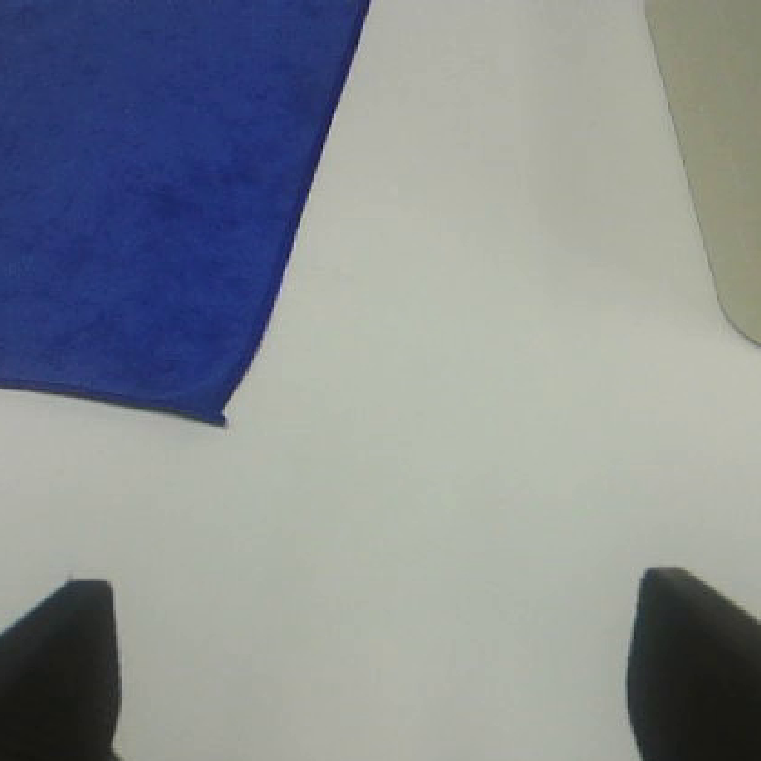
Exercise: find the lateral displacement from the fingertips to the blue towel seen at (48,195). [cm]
Left by 15 centimeters
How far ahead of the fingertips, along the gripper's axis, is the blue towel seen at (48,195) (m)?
0.35 meters
